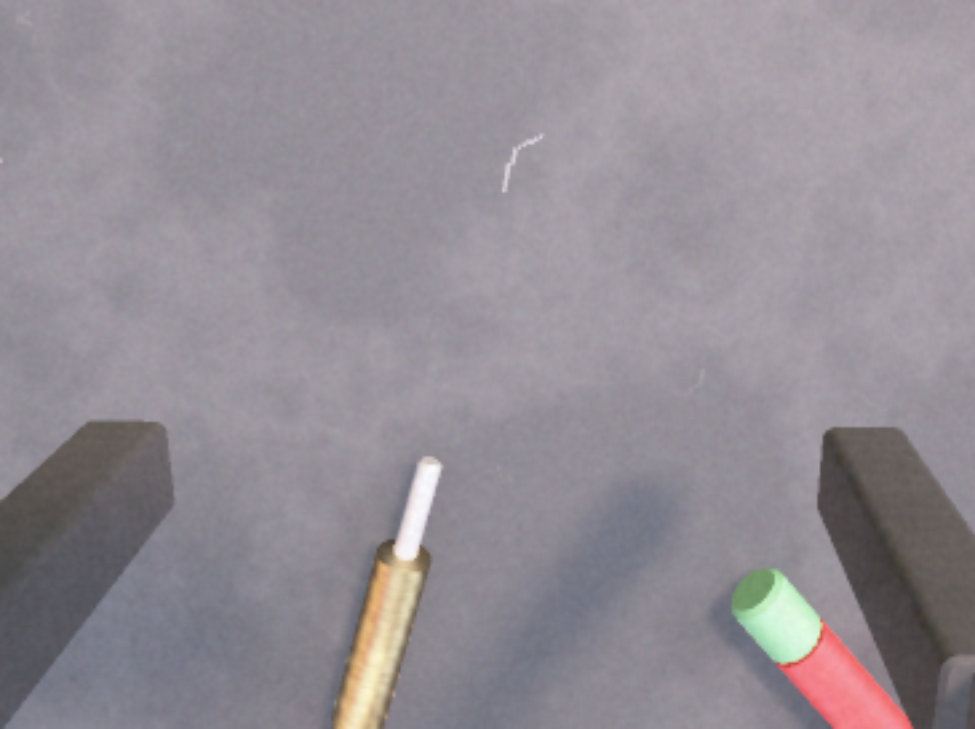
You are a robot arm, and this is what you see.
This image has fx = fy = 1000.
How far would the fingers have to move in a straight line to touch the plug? about 0.059 metres
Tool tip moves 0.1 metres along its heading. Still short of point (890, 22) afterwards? no
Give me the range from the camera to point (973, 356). about 0.162 metres
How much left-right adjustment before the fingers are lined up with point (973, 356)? right 0.074 metres
